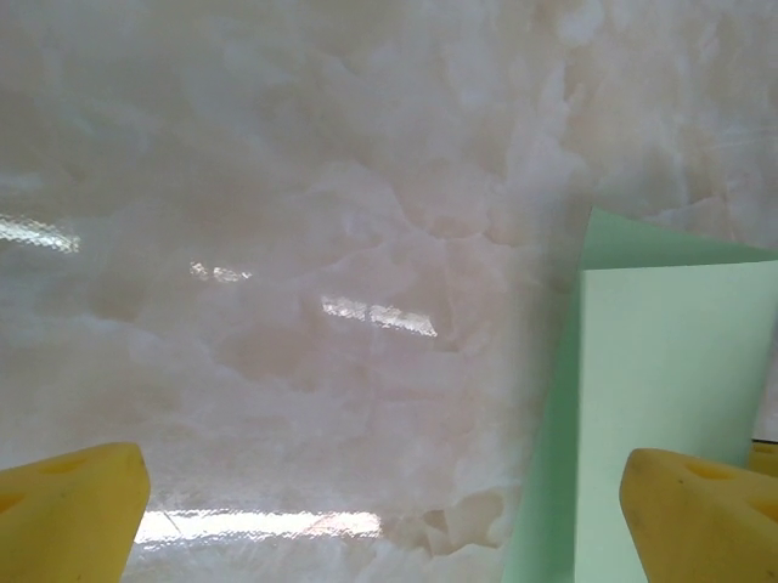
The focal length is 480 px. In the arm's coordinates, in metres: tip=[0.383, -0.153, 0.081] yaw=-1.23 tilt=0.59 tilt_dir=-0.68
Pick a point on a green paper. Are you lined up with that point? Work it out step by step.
Green paper: at (541, 553)
Spot straight below the gripper: (280, 375)
Error right in the picture ≈ 0.119 m
Error up in the picture ≈ -0.105 m
Picture right, in the arm's axes = (cos(yaw), sin(yaw)) = (cos(-1.23), sin(-1.23)) = (0.334, -0.942)
Picture up, in the arm's axes = (-sin(yaw), cos(yaw)) = (0.942, 0.334)
Move = error right × picture right + error up × picture up = 0.119 × (0.334, -0.942) + (-0.105) × (0.942, 0.334) = (-0.059, -0.147) m
Goal = tip + move = (0.383, -0.153) + (-0.059, -0.147) = (0.324, -0.300) m
Distance to move = √((-0.059)² + (-0.147)²) = 0.158 m
Lined up (within 0.02 m)? 0.158 ≥ 0.02, so no
